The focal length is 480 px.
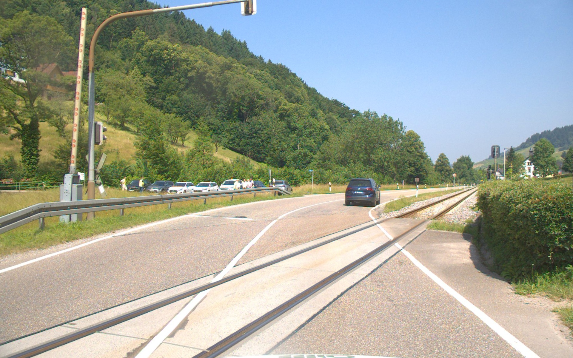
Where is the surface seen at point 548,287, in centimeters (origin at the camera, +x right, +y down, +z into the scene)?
(340, 140, 637)

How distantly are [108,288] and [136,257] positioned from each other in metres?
2.32

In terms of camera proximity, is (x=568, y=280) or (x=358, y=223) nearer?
(x=568, y=280)

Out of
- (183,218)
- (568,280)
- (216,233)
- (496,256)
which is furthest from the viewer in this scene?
(183,218)

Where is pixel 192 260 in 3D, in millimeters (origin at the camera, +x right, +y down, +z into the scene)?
(-1734, 1417, 8501)

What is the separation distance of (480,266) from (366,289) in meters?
2.90

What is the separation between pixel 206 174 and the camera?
2716 inches

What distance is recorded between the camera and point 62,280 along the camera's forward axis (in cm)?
676

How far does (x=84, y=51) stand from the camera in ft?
41.9

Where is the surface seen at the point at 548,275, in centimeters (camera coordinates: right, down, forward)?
(354, 130, 663)

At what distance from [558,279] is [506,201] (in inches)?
65.7

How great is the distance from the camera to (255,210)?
2040cm

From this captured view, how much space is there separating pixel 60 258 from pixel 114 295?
2948mm

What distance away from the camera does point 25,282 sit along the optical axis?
6.54m

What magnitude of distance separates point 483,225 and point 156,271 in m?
11.6

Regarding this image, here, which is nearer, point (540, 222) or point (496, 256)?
point (540, 222)

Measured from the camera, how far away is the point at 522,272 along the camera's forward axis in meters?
7.87

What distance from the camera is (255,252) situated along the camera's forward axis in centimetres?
950

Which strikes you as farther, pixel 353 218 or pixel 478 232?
pixel 353 218

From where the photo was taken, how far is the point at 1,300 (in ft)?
18.6

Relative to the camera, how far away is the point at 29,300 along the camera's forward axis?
18.8ft

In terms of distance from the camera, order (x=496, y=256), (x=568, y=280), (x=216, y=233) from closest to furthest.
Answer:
(x=568, y=280) < (x=496, y=256) < (x=216, y=233)

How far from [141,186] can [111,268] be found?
40926 mm
